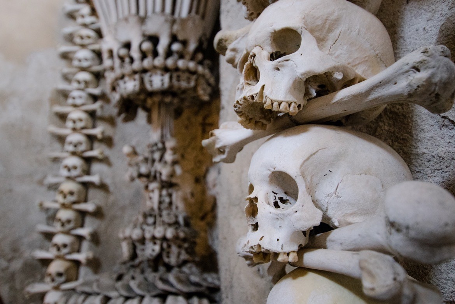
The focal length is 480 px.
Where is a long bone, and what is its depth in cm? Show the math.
Pixel: (69, 256)
Edge pixels: (32, 254), (93, 257)
Span in pixels = sqrt((93 - 32)^2 + (257 - 254)^2) = 61 px
Physical span ≈ 28.5 cm
Distance = focal length * physical span / span in pixels = 480 * 28.5 / 61 = 224.3 cm
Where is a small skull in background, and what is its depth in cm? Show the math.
Pixel: (60, 272)
Edge pixels: (44, 278), (77, 266)
Span in pixels = sqrt((77 - 44)^2 + (278 - 266)^2) = 35 px
Physical span ≈ 15.9 cm
Distance = focal length * physical span / span in pixels = 480 * 15.9 / 35 = 218.1 cm
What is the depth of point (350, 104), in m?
0.961
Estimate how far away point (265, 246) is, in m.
0.931
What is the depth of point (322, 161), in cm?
93.8
